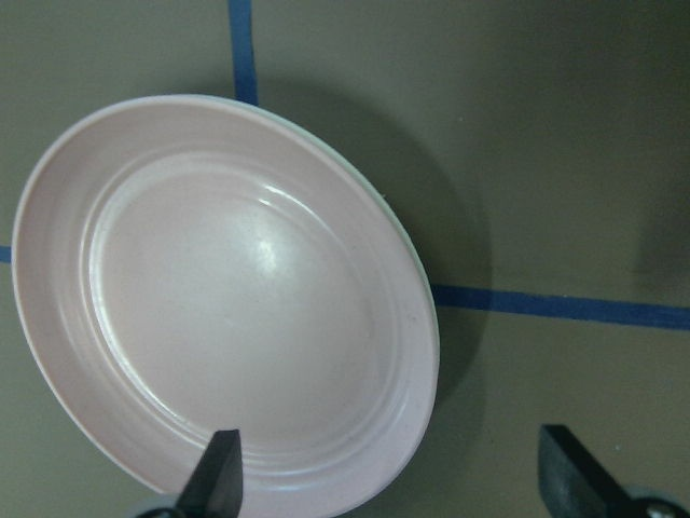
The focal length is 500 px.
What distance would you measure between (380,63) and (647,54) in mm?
93

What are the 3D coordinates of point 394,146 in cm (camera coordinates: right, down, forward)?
(1.9, -4.7, 20.4)

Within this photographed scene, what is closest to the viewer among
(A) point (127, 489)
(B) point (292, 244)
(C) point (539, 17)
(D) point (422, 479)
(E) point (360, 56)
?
(C) point (539, 17)

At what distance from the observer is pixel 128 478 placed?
0.319 meters

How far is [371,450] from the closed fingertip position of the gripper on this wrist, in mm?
81

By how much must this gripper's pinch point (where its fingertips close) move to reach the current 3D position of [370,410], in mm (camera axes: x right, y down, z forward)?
(-2, 13, 76)

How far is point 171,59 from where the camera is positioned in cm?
21.7

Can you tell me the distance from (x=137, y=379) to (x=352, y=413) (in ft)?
0.393

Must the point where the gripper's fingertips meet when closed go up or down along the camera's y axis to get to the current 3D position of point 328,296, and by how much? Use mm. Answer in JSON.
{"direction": "up", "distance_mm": 41}

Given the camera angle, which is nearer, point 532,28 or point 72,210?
point 532,28

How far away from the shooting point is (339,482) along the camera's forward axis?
243 mm

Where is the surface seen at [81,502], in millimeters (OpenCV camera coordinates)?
(-182, 165, 340)

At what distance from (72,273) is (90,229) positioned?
27 millimetres

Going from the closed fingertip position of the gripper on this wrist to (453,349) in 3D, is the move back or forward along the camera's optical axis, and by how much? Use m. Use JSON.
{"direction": "forward", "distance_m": 0.067}

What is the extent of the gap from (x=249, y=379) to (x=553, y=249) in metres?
0.158

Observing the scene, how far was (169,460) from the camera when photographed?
268 millimetres

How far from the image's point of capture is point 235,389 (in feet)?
0.853

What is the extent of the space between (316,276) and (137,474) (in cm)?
14.4

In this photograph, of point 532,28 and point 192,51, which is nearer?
point 532,28

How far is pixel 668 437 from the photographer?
0.702 feet

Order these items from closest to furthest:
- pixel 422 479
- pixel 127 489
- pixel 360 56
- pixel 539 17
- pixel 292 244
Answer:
pixel 539 17 → pixel 360 56 → pixel 292 244 → pixel 422 479 → pixel 127 489

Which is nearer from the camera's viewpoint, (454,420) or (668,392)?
(668,392)

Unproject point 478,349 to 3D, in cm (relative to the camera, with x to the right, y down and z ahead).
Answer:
(5.8, 3.9, 22.4)

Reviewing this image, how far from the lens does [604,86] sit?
0.177m

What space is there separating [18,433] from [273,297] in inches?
9.12

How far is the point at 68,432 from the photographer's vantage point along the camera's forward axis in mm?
320

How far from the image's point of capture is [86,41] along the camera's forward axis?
0.225m
